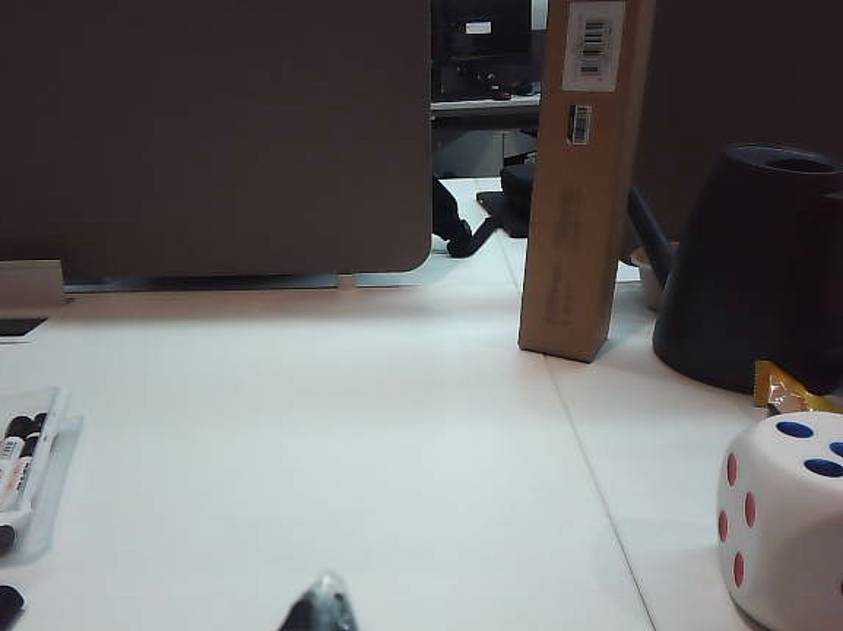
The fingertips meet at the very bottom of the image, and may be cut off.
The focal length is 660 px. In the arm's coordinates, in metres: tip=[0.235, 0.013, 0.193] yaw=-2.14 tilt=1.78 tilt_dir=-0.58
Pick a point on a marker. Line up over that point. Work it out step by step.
Marker: at (3, 602)
Going straight down, the gripper lands: below the picture
Offset right in the picture ≈ -0.190 m
Offset up in the picture ≈ 0.187 m
Picture right, in the arm's axes = (cos(yaw), sin(yaw)) = (cos(-2.14), sin(-2.14)) = (-0.539, -0.842)
Picture up, in the arm's axes = (-sin(yaw), cos(yaw)) = (0.842, -0.539)
Move = offset right × picture right + offset up × picture up = -0.190 × (-0.539, -0.842) + 0.187 × (0.842, -0.539) = (0.260, 0.059) m
Goal = tip + move = (0.235, 0.013) + (0.260, 0.059) = (0.495, 0.072) m
Length of the move = √(0.260² + 0.059²) = 0.267 m
Lined up before the move (within 0.02 m)? 0.267 ≥ 0.02, so no
